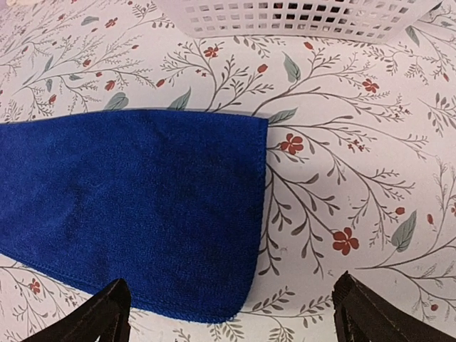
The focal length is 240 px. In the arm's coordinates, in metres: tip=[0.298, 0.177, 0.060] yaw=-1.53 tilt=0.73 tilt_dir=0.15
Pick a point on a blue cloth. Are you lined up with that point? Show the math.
Blue cloth: pixel (144, 197)
Where the gripper would land if it went straight down: (240, 276)
Gap right in the image: about -0.064 m
Gap up in the image: about 0.052 m
Image right, in the arm's axes = (cos(yaw), sin(yaw)) = (cos(-1.53), sin(-1.53)) = (0.041, -0.999)
Image up, in the arm's axes = (-sin(yaw), cos(yaw)) = (0.999, 0.041)
Move = gap right * image right + gap up * image up = -0.064 * (0.041, -0.999) + 0.052 * (0.999, 0.041) = (0.049, 0.066) m
Goal = tip + move = (0.298, 0.177) + (0.049, 0.066) = (0.347, 0.243) m
Distance to move = sqrt(0.049^2 + 0.066^2) = 0.082 m
Lined up (within 0.02 m)? 0.082 >= 0.02, so no
